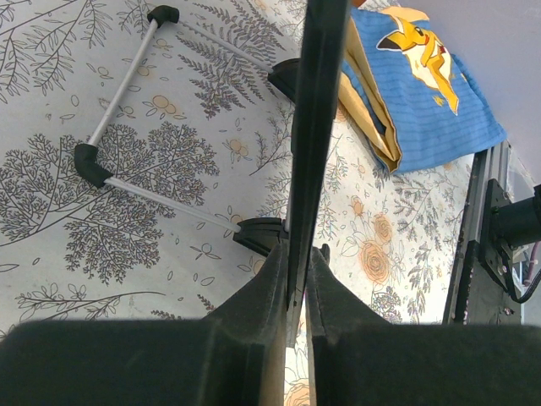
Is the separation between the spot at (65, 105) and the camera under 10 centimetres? No
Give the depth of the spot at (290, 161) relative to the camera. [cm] 31.0 centimetres
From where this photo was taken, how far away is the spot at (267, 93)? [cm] 32.4 centimetres
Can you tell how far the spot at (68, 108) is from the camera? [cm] 21.6 centimetres
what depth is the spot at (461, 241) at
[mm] 448 millimetres
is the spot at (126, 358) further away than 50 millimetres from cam No
